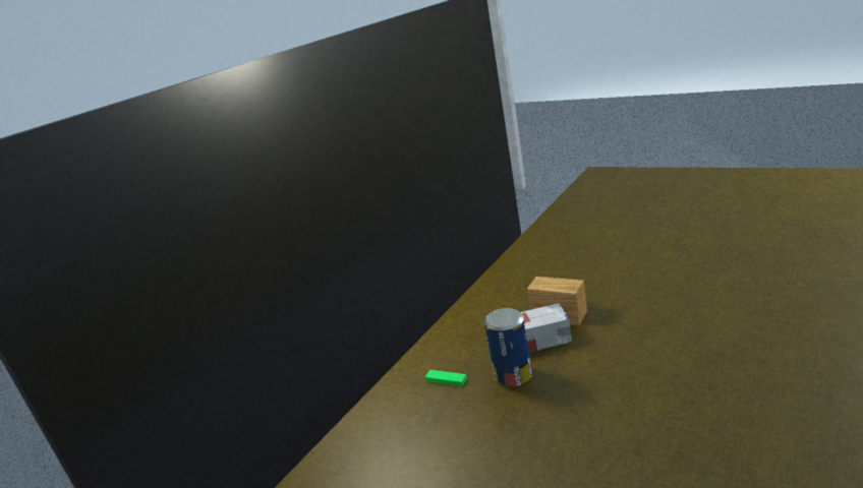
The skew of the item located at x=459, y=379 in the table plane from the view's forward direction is 60°.
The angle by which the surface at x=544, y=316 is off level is 0°.
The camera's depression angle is 24°.
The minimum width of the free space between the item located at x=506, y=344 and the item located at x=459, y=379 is 5cm.
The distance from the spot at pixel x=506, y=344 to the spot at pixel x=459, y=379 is 13cm.
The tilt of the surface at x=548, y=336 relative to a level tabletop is 90°.
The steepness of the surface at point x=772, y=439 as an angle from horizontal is 0°.
